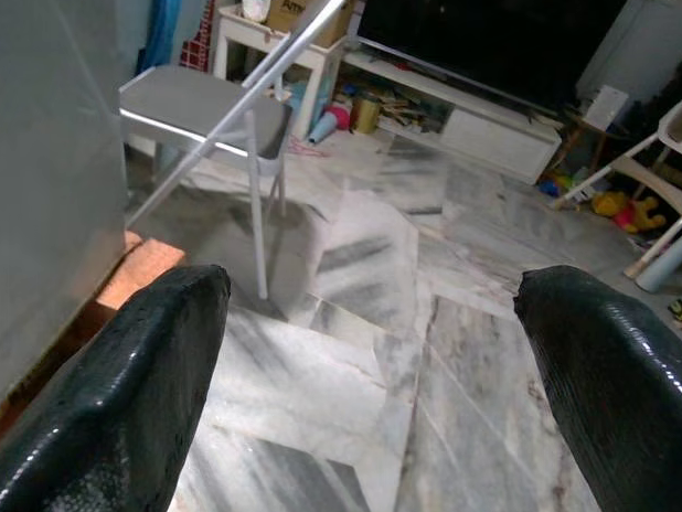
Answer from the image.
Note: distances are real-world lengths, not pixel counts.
<question>how far apart the point at <651, 386> and the point at <167, 446>
Answer in a sentence.</question>
<answer>The distance of the point at <651, 386> from the point at <167, 446> is about 7.1 cm.</answer>
<question>Less than 20 cm from the camera: is that where the point at <167, 446> is?</question>
<answer>Yes.</answer>
<question>distance from camera to the point at <528, 446>? Answer in a sentence.</question>
<answer>The distance from the camera to the point at <528, 446> is 109.2 cm.</answer>
<question>How far apart, point to point, are the point at <171, 43> and the point at <528, 446>? Answer in a sentence.</question>
<answer>The vector from the point at <171, 43> to the point at <528, 446> has a length of 135.5 cm.</answer>
<question>Quick check: how far is the point at <439, 464> from the point at <312, 361>? Answer in a sentence.</question>
<answer>The point at <439, 464> and the point at <312, 361> are 36.9 cm apart.</answer>
<question>Check whether the distance from the camera to the point at <171, 43> exceeds 200 cm.</question>
<answer>No.</answer>
<question>The point at <28, 318> farther than the point at <651, 386> by? Answer in a sentence.</question>
<answer>Taking the point at <651, 386> as the reference, the point at <28, 318> is farther away by 53.9 cm.</answer>
<question>Camera distance of the point at <312, 361>? Answer in a sentence.</question>
<answer>From the lens, the point at <312, 361> is about 109.5 cm away.</answer>
